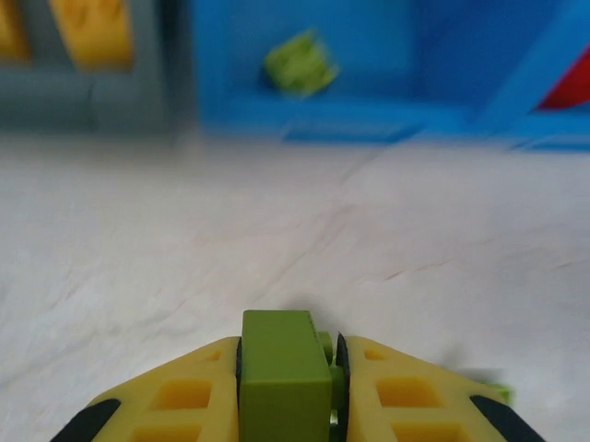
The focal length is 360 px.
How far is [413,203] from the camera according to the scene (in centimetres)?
24.5

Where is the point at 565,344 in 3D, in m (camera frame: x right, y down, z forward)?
(0.208, 0.092, 0.269)

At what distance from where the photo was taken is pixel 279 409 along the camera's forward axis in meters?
0.07

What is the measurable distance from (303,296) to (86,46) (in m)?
0.18

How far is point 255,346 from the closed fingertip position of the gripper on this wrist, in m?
0.02

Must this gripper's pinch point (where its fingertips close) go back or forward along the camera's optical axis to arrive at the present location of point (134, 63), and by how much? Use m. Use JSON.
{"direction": "forward", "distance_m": 0.048}

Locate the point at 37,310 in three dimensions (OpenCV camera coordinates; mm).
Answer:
(-140, 49, 199)

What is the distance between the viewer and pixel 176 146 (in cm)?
21.5

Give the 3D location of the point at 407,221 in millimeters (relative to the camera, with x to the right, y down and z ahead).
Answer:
(80, -1, 244)

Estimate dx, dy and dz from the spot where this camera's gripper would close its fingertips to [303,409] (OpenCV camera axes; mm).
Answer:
(2, 2, -21)

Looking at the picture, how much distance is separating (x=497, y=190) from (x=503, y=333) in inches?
4.09

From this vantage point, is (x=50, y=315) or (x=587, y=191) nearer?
(x=50, y=315)

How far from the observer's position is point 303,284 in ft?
0.75

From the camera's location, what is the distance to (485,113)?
18.0 centimetres

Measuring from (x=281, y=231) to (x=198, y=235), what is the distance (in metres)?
0.05

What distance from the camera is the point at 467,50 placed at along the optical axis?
18.9cm

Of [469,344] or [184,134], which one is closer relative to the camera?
[184,134]

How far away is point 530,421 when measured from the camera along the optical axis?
0.26 m

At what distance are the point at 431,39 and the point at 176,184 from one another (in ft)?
0.59

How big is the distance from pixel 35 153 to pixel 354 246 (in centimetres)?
19.5

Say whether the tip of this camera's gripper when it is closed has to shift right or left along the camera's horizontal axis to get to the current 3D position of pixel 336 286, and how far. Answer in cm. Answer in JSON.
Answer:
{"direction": "right", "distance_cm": 2.9}

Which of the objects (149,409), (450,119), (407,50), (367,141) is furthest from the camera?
(407,50)

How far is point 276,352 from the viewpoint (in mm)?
79

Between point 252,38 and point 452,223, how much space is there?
18.0 cm

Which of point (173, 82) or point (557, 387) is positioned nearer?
point (173, 82)

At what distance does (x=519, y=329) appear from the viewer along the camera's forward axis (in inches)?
10.29

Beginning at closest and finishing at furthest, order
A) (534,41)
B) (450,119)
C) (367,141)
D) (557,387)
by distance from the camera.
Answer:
(534,41), (450,119), (367,141), (557,387)
